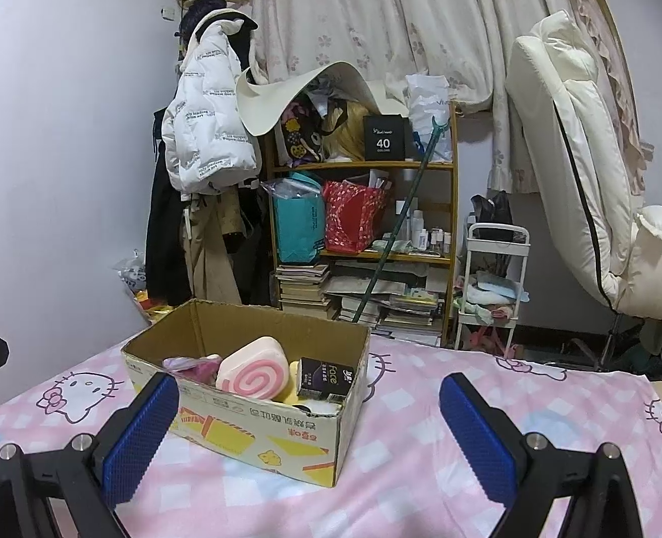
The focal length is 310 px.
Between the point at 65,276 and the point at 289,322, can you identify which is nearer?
the point at 289,322

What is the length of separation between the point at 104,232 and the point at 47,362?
0.602m

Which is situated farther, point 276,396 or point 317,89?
point 317,89

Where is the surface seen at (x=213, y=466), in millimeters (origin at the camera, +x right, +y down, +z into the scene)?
(-120, 206, 262)

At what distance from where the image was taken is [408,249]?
109.8cm

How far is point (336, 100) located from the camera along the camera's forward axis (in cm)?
103.8

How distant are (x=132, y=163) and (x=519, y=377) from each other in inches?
59.82

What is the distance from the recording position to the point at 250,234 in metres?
1.305

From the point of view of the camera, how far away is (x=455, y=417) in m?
0.090

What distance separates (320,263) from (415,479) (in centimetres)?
98.4

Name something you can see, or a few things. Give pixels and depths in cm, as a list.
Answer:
- bed (411, 479): 25.1 cm
- box (260, 425): 23.5 cm
- pink roll (253, 377): 29.5 cm

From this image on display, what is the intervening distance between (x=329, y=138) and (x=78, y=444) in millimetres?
1152

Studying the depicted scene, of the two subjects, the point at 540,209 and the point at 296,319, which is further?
the point at 540,209

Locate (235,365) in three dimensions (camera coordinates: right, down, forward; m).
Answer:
(-0.098, 0.099, 0.300)

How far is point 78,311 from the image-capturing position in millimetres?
956

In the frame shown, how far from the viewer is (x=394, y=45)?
3.560ft

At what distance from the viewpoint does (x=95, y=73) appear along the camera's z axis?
2.761 ft

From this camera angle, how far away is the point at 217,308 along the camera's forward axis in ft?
1.271
